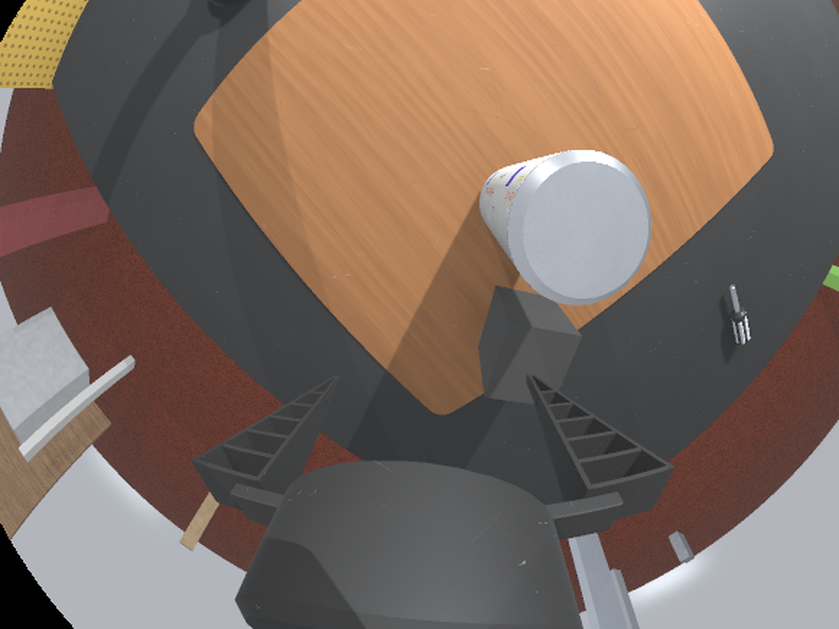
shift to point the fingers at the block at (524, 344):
right: 2.1 in, up: 0.6 in
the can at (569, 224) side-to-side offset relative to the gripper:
right: 1.9 in
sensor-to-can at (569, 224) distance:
3.7 in
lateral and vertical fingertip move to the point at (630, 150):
right: 5.8 in, up: 5.6 in
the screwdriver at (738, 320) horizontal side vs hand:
right
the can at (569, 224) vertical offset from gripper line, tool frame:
up: 3.5 in
